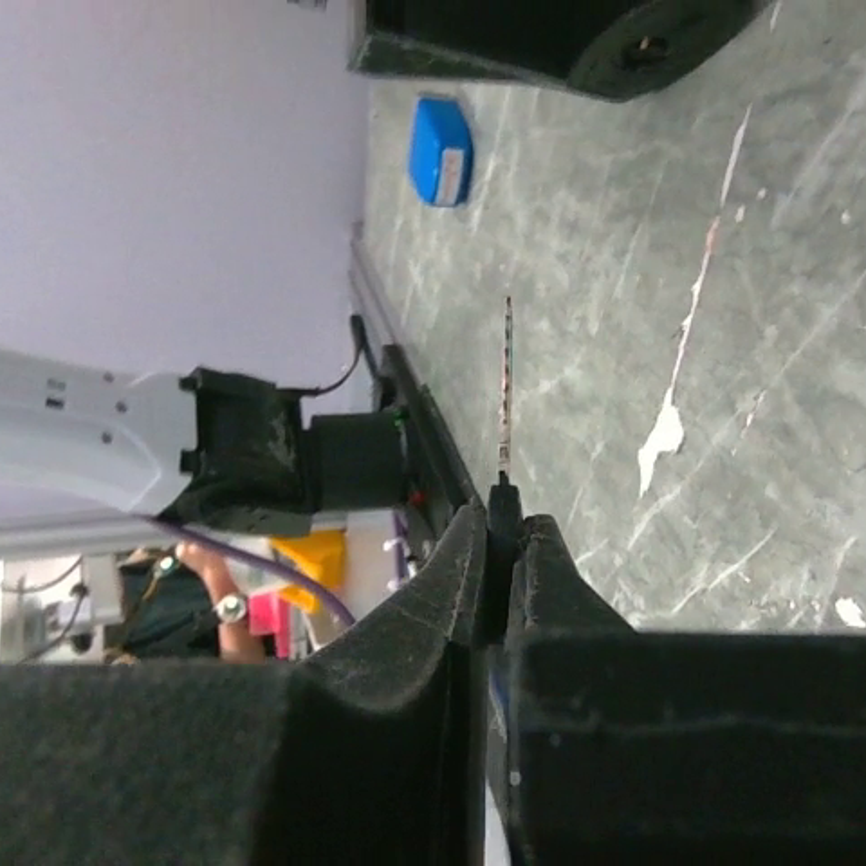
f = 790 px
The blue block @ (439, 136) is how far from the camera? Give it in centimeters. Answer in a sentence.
In this image, the depth of the blue block @ (439, 136) is roughly 37.7 centimeters.
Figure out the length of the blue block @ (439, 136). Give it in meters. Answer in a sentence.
Tip to tip, the blue block @ (439, 136) measures about 0.055 meters.
